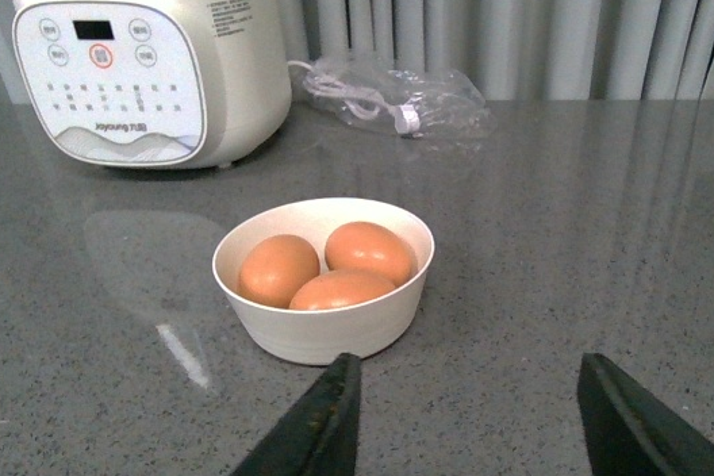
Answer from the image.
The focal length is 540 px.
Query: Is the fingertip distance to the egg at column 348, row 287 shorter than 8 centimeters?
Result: no
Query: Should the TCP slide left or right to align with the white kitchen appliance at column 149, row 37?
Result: In the photo, the white kitchen appliance at column 149, row 37 is found to the left of the gripper.
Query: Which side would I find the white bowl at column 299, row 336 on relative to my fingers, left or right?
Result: Compared with the jaws, the white bowl at column 299, row 336 is off to the left.
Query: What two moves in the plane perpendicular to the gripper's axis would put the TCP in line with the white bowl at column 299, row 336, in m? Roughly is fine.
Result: The sideways and vertical offset from the gripper's axis to the white bowl at column 299, row 336 is 0.06 meters left and 0.09 meters down.
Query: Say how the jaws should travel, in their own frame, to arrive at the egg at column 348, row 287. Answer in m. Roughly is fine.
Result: The TCP reaches the egg at column 348, row 287 after a tool-frame translation of 0.04 meters left, 0.08 meters down and 0.14 meters forward.
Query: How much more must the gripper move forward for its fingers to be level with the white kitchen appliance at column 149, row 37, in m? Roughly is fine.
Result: Depth-wise, along the approach, the white kitchen appliance at column 149, row 37 lies in front of the fingers by 0.36 meters.
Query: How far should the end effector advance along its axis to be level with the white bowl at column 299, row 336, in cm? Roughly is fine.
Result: Moving straight along its axis, the tool tip reaches the level of the white bowl at column 299, row 336 after 12 centimeters.
